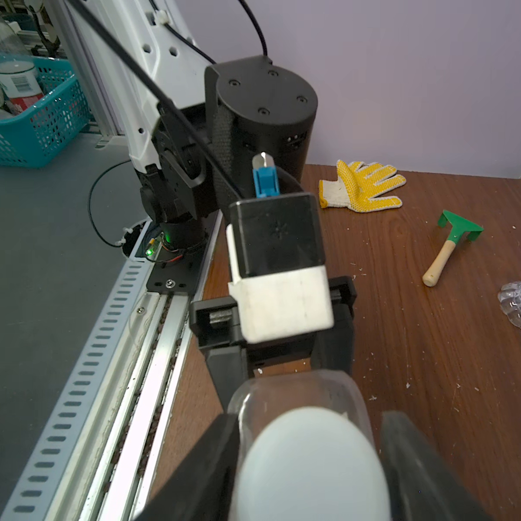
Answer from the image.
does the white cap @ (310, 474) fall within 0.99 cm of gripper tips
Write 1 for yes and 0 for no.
0

